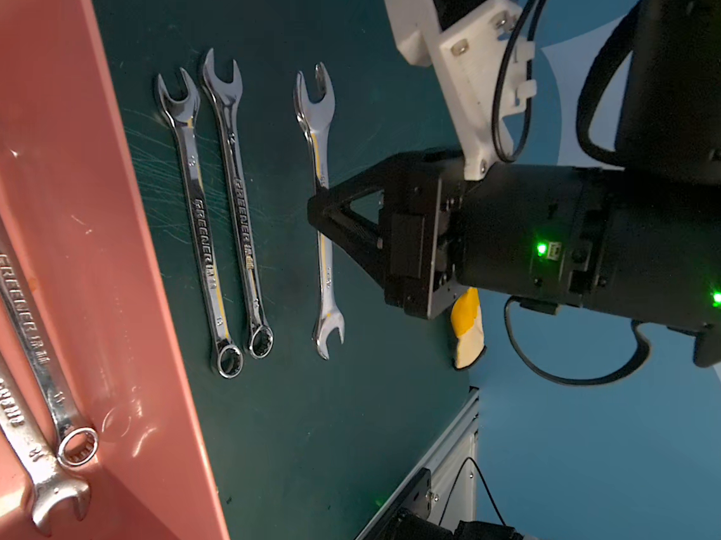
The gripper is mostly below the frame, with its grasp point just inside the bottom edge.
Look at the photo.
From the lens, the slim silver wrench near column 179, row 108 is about 22.6cm away.
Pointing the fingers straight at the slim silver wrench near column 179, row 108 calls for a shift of 7.5cm to the left and 6.7cm up.
